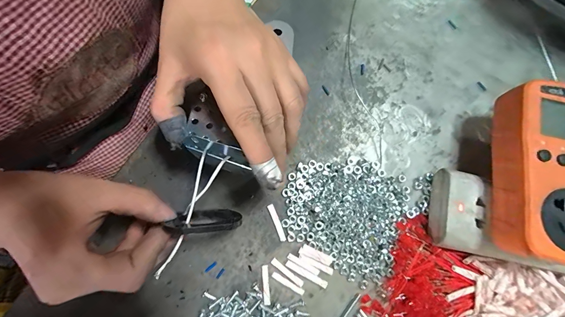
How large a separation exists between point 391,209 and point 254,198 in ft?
0.385

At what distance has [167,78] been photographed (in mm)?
182

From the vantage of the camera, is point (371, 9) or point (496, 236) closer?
point (496, 236)

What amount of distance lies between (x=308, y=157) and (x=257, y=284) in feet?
0.379

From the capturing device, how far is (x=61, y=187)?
180mm

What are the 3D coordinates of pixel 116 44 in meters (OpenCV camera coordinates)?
(-0.142, -0.098, 0.233)

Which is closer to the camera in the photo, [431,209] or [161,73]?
[161,73]

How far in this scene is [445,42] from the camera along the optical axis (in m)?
0.278

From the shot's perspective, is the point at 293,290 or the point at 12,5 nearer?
the point at 12,5

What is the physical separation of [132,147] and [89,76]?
0.108m

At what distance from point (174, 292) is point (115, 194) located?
0.099m

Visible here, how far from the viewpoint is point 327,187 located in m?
0.240

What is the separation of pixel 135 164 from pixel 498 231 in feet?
0.958

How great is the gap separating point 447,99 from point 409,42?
6.6 cm

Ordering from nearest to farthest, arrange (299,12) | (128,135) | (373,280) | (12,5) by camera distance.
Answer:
(12,5)
(373,280)
(299,12)
(128,135)

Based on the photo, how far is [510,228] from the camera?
201 mm

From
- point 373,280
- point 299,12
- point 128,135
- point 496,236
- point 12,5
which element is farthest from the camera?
point 128,135

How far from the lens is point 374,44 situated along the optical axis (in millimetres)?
271

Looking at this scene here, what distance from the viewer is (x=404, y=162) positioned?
0.840 ft

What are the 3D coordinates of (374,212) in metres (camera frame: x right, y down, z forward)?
(0.076, 0.046, 0.238)

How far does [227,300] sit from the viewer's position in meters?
0.226

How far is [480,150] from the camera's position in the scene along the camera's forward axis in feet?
0.842

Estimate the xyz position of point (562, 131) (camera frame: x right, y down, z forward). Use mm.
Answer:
(201, -20, 207)
